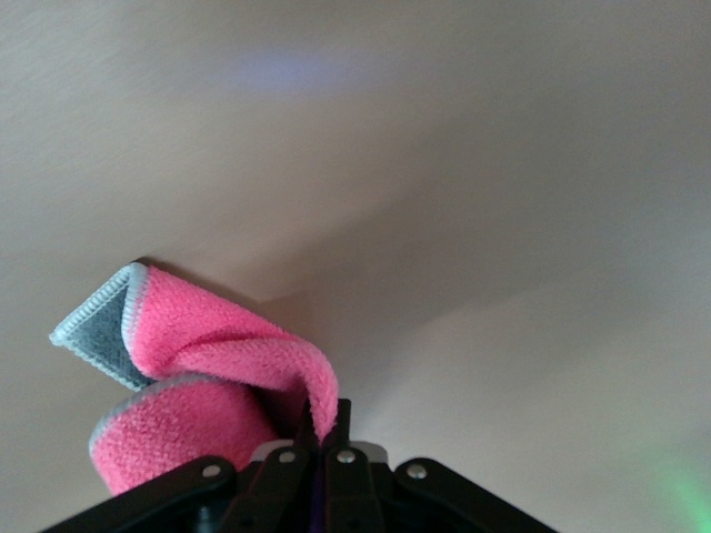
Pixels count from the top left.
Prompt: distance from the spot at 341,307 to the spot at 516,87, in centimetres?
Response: Straight line: 10.3 centimetres.

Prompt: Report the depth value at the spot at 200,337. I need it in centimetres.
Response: About 15.2 centimetres from the camera.

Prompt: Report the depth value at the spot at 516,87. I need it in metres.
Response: It's roughly 0.144 metres from the lens.

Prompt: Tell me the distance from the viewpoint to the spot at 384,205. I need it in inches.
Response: The camera is 6.2 inches from the spot at 384,205.

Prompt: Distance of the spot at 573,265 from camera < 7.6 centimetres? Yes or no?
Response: no

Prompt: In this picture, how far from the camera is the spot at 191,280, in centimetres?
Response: Somewhere near 16.0 centimetres.

